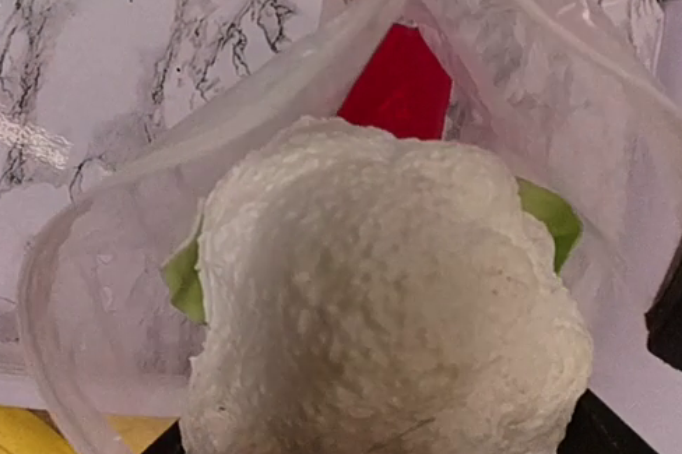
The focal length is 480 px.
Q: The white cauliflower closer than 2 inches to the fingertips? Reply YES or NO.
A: YES
